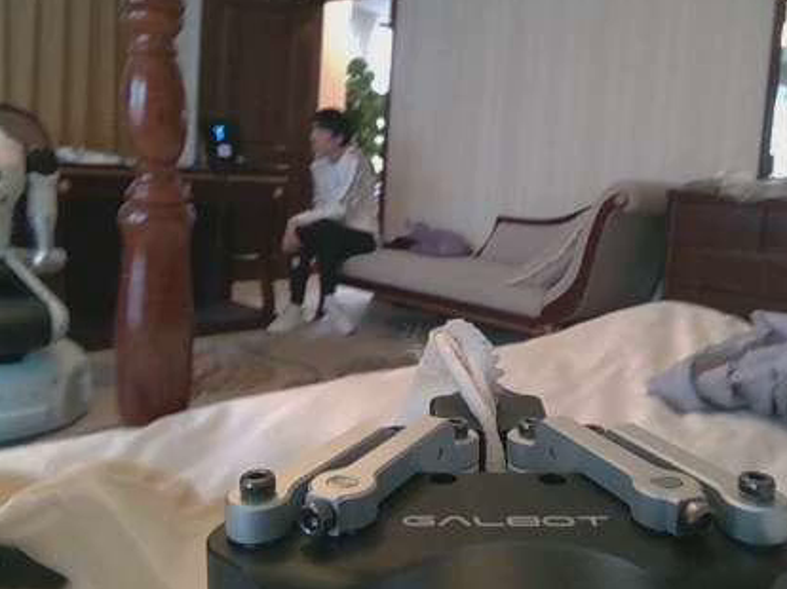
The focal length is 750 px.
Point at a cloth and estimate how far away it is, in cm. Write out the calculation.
Pixel: (345, 183)
Opposite edges: (336, 220), (348, 147)
Apparent span = sqrt((348 - 336)**2 + (220 - 147)**2) = 74 px
True span ~ 39.9 cm
Distance = focal length * true span / apparent span = 750 * 39.9 / 74 = 404.4 cm
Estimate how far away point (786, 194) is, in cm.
290.9
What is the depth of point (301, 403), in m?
0.853
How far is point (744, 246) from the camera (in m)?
2.961
